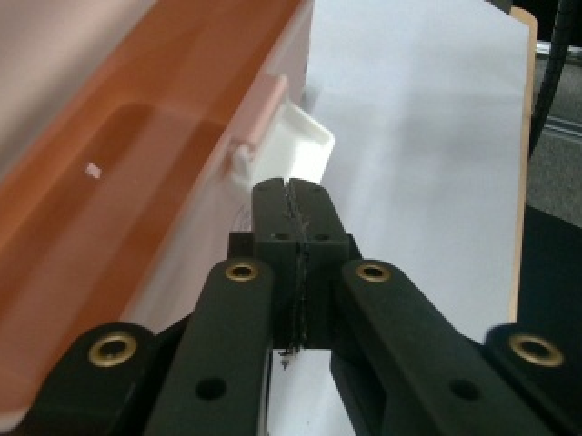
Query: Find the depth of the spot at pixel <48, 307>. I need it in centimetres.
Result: Approx. 21.4 cm
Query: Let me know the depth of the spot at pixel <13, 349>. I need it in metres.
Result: Approx. 0.200 m
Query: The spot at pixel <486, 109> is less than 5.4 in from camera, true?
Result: No
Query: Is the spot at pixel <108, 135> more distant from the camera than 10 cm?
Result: Yes
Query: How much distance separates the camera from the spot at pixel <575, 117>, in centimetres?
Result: Approx. 125.6 cm
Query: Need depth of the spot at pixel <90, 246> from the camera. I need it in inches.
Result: Approx. 9.3 in
